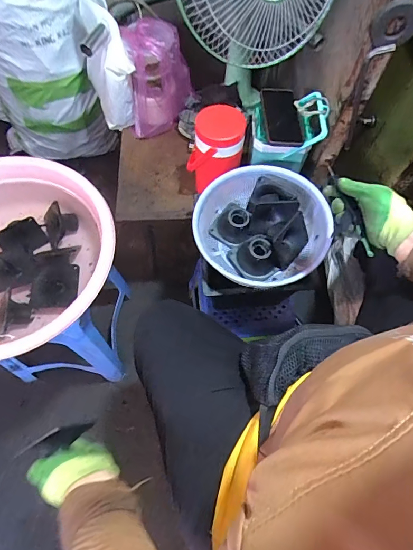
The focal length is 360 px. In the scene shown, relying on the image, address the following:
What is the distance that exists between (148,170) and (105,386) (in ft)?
2.143

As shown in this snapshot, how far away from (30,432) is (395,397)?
1.134 meters

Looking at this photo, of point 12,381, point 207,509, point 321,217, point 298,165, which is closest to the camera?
point 207,509

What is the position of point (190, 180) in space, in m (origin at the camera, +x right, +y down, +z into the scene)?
(-0.041, -0.239, 0.900)

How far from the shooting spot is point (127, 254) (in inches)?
52.95

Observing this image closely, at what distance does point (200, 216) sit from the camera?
727 millimetres

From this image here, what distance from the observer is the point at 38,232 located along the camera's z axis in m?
0.796

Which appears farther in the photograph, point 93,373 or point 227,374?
point 93,373

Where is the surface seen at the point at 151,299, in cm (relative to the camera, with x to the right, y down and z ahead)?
(-19.2, 8.6, 125.1)

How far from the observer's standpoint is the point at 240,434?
42.7 cm

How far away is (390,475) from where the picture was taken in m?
0.135

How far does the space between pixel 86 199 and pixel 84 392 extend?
62.3 centimetres

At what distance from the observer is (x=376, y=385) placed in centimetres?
19.5

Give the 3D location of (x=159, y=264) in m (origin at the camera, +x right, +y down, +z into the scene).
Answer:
(-0.169, -0.037, 1.275)

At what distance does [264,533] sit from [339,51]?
0.879 meters

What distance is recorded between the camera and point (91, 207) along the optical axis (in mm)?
750

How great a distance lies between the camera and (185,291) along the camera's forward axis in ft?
4.238

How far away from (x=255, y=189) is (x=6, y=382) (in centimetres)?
88.8

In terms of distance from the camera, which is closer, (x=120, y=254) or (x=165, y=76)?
(x=165, y=76)

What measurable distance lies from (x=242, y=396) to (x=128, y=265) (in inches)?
38.96

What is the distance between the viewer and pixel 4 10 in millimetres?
890

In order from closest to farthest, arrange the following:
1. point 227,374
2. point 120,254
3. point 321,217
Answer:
point 227,374 → point 321,217 → point 120,254

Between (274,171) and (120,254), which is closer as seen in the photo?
(274,171)
